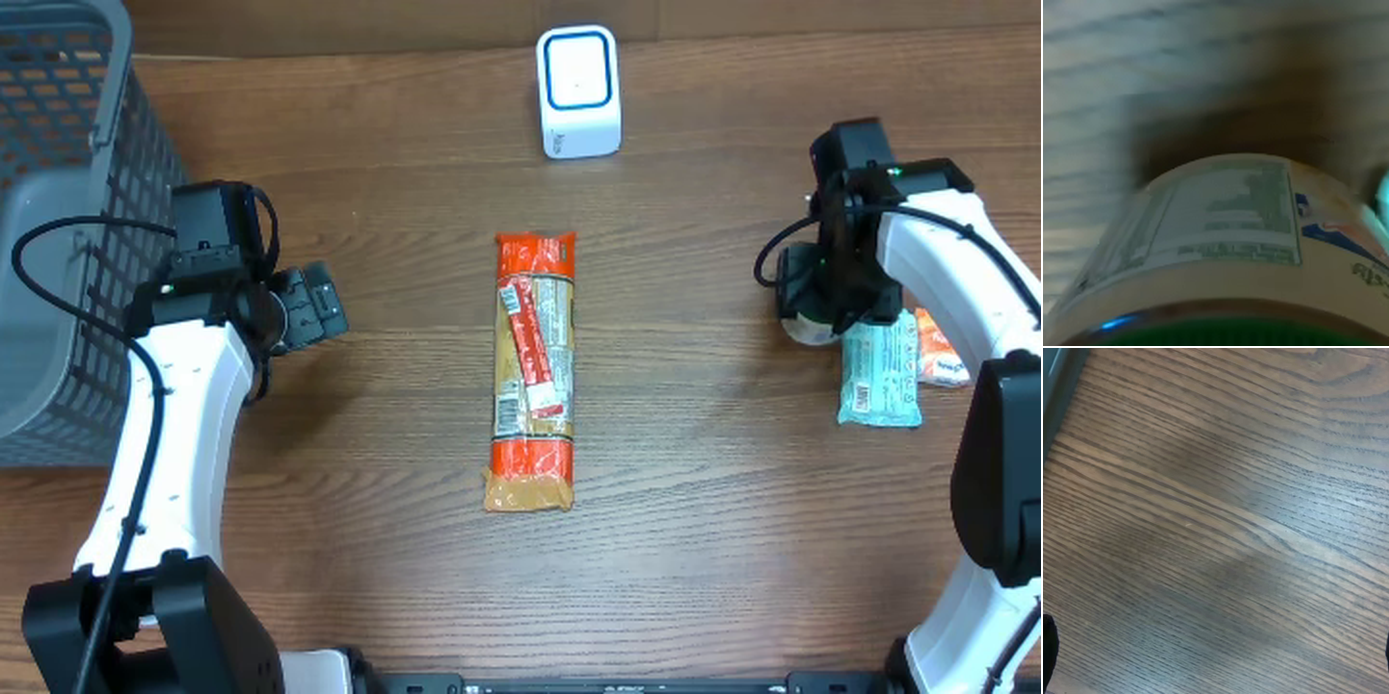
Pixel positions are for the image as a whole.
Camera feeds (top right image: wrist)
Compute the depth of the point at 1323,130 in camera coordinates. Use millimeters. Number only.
128

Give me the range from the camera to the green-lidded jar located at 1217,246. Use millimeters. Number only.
75

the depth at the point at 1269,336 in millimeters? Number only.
60

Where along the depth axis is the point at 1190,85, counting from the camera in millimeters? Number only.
127

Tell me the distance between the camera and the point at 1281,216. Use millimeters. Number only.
84

